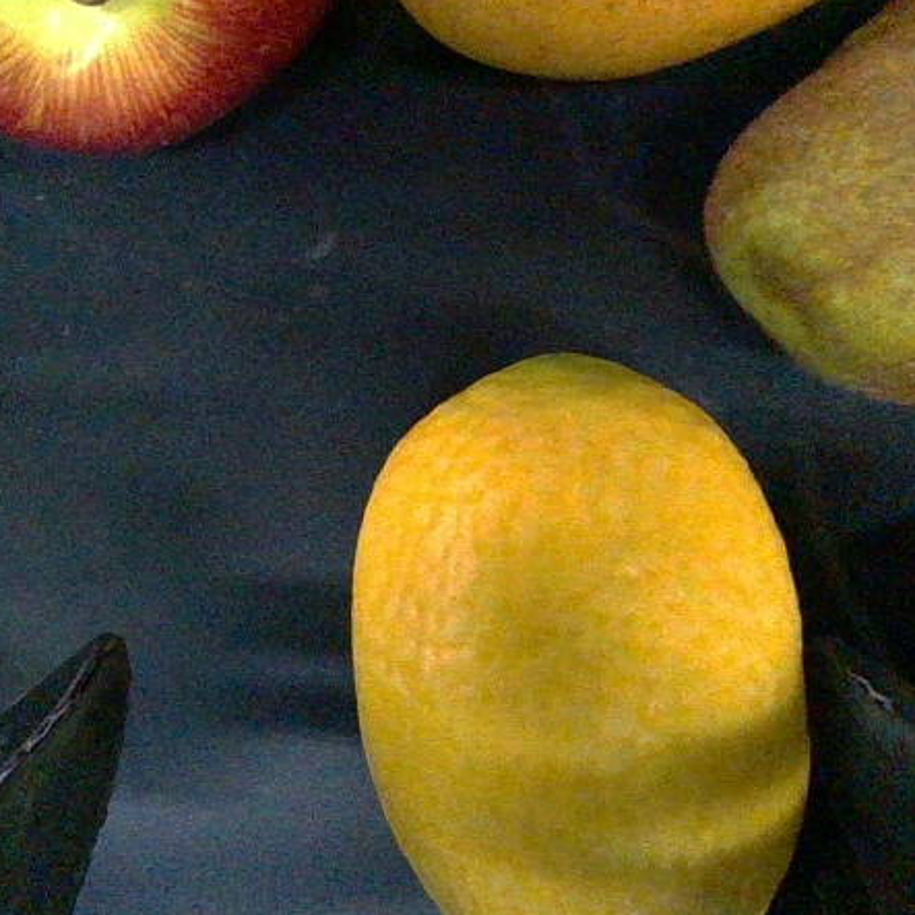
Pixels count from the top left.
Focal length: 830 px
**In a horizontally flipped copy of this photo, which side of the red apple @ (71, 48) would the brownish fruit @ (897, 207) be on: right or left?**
Left

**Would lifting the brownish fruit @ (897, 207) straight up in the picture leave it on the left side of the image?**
No

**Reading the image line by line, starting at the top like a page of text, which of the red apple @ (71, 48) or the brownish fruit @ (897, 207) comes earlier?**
The red apple

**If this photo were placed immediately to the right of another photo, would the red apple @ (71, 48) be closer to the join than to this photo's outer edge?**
Yes

